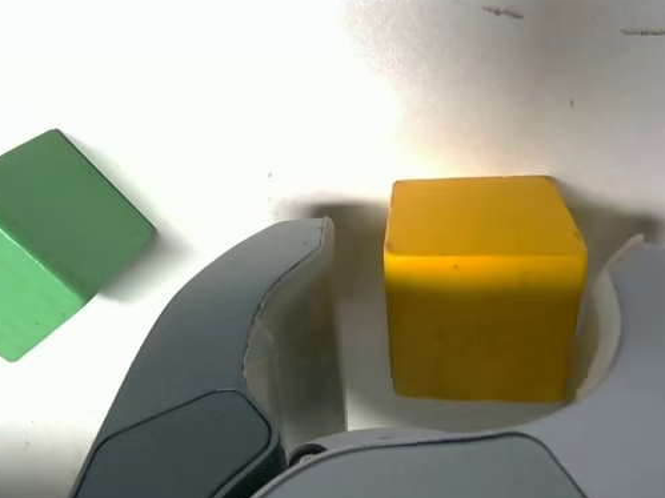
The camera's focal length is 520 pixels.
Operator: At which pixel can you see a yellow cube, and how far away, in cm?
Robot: (485, 286), 10.4 centimetres
